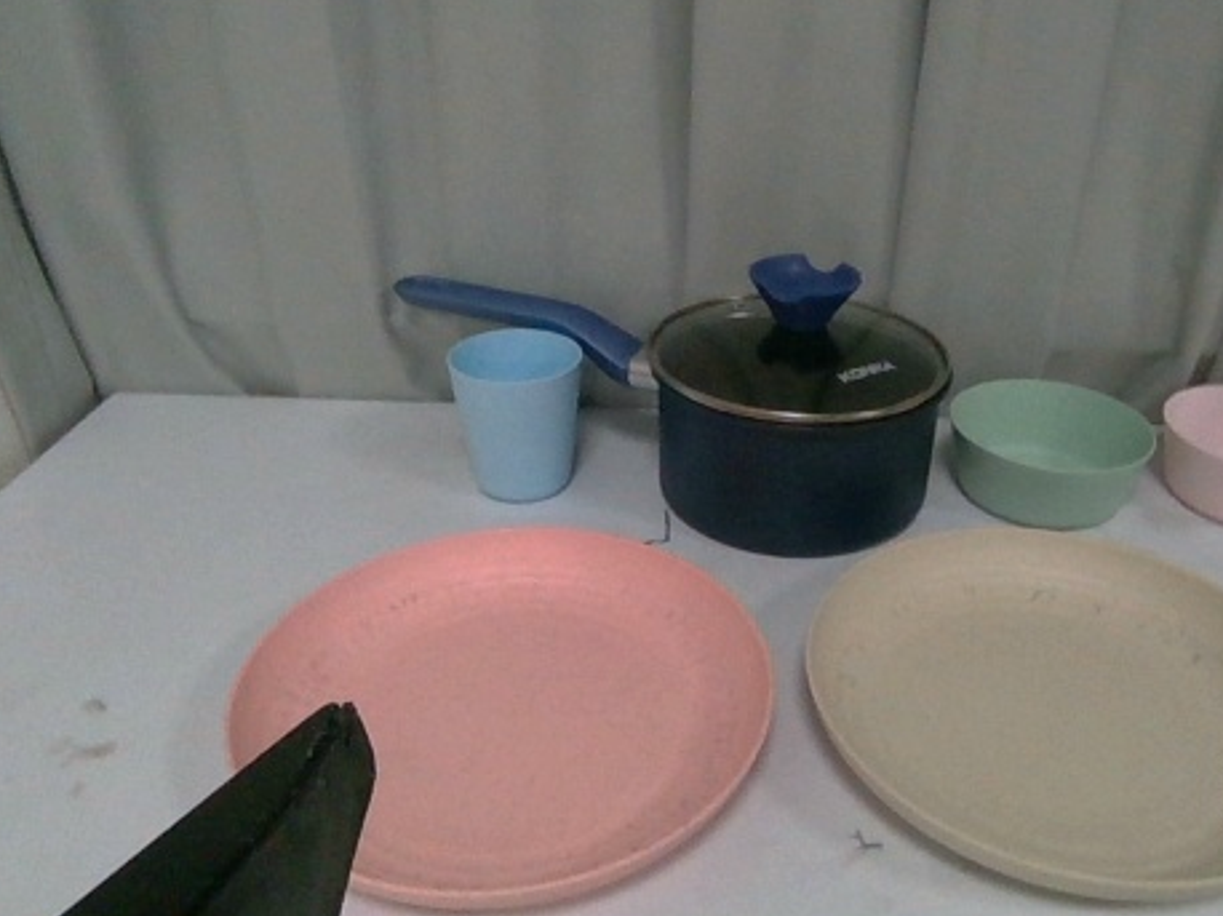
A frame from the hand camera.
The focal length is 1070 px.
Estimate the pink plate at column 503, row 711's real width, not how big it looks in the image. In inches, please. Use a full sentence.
The width across the pink plate at column 503, row 711 works out to 8.6 in.
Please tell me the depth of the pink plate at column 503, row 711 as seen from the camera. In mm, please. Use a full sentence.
The distance from the camera to the pink plate at column 503, row 711 is 471 mm.
